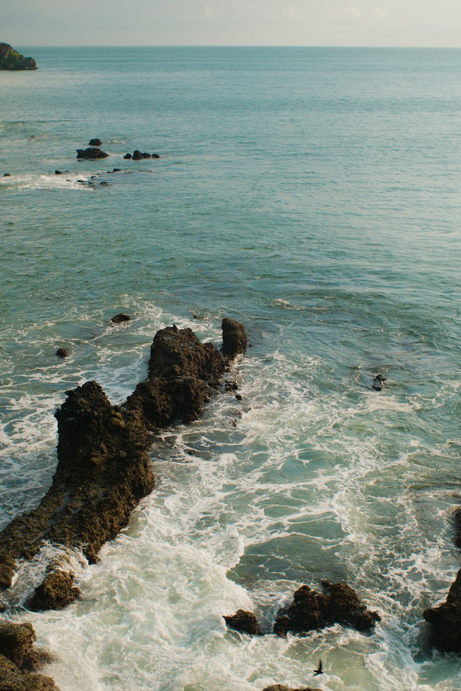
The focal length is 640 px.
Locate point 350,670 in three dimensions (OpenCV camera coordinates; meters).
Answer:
(2.21, 5.98, 12.04)

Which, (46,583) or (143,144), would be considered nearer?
(46,583)

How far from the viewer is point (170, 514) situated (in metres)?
16.3

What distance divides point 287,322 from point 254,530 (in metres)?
13.2

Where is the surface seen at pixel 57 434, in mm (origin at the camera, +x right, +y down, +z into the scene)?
(-5264, 2715, 19562)

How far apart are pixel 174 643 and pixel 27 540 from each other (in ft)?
13.7

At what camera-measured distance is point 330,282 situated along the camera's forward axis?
31963 mm

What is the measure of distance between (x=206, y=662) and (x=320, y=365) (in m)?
13.5

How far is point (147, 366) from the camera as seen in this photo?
77.2 ft

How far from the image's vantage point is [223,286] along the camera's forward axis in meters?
31.3

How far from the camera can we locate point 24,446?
19092 mm

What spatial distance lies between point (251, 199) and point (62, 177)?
56.0 feet

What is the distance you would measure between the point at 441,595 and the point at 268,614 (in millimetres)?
3773

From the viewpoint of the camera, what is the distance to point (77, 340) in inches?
1002

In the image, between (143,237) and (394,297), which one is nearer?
(394,297)

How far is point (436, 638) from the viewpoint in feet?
41.4

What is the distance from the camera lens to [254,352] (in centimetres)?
2498

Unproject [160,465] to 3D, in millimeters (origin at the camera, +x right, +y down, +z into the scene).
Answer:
(-1984, 3383, 18291)

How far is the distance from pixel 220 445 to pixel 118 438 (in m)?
3.28

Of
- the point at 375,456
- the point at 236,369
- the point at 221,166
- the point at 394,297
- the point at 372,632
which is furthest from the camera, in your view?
the point at 221,166

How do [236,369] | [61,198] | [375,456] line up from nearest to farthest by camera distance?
1. [375,456]
2. [236,369]
3. [61,198]

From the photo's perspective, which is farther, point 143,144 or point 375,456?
point 143,144

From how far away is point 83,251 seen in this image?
35.9 metres
